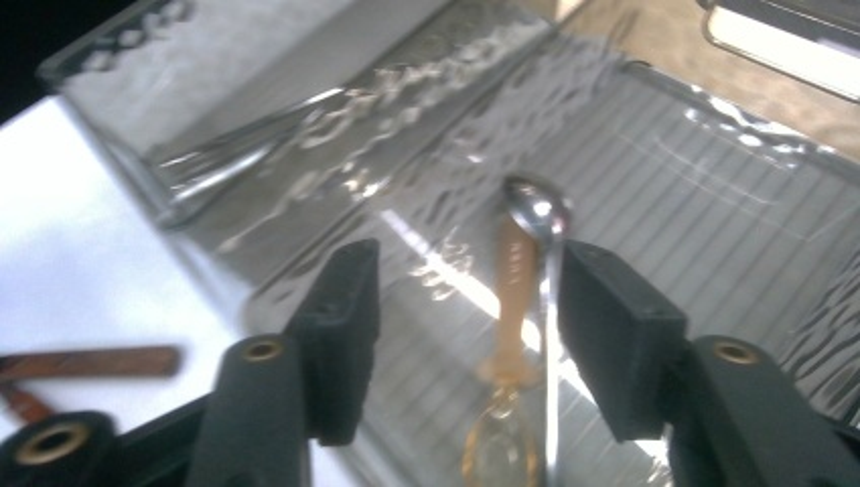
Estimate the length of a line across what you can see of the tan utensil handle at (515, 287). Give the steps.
Actual span ≈ 7.2 cm
Endpoints: (512, 383), (517, 226)
Span in the image = √((517 − 512)² + (383 − 226)²) = 157 px
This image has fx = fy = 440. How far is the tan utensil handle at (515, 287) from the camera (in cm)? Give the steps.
Depth = focal length × actual span ÷ span in the image = 440 × 7.2 ÷ 157 = 20.2 cm
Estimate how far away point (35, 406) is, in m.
0.22
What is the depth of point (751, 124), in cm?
23.8
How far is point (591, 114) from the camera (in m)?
0.26
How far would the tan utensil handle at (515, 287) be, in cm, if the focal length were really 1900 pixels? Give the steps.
Depth = focal length × actual span ÷ span in the image = 1900 × 7.2 ÷ 157 = 87.1 cm
